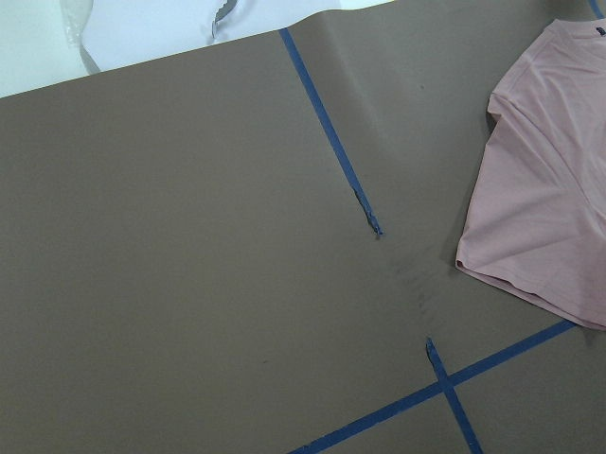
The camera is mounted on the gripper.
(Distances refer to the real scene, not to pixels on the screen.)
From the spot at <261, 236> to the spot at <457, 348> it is 8.3 inches.
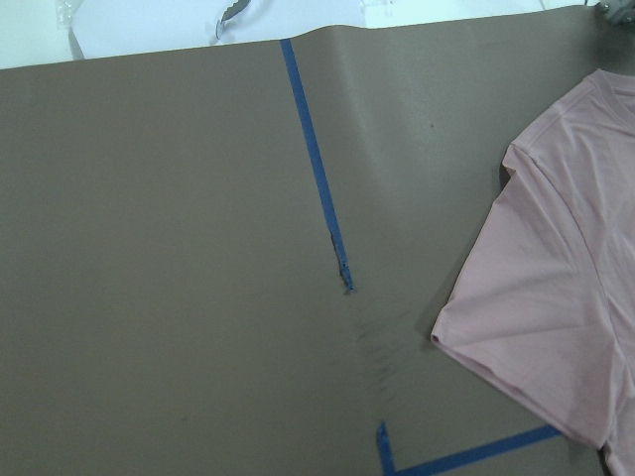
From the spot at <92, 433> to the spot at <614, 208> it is 19.7 inches.
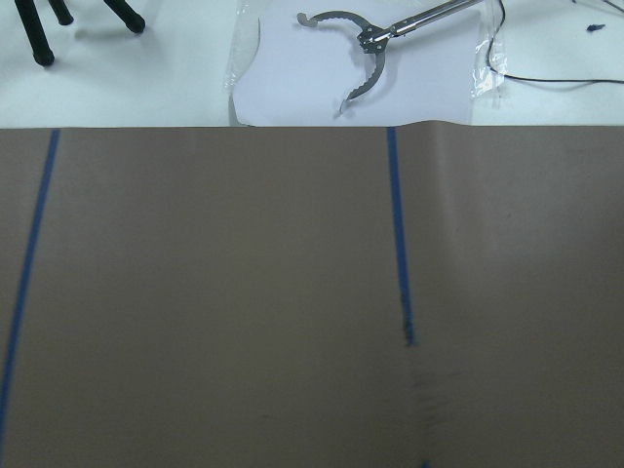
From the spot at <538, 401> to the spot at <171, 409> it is 13.8 inches.
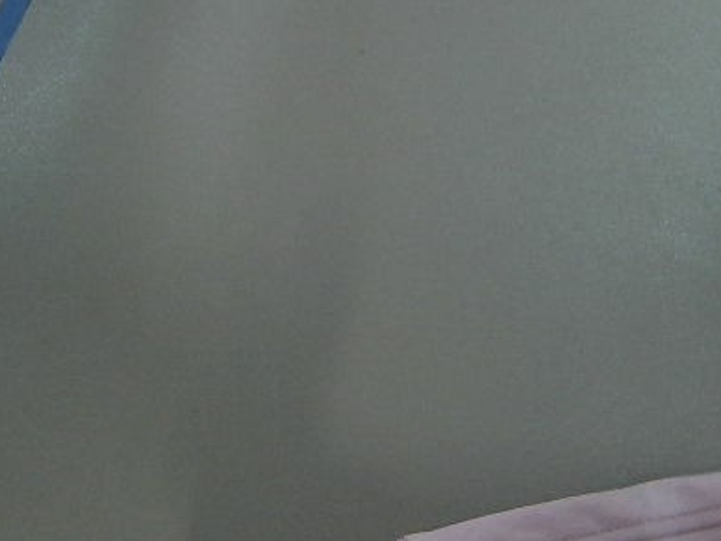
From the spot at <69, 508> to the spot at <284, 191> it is 4.5 inches.
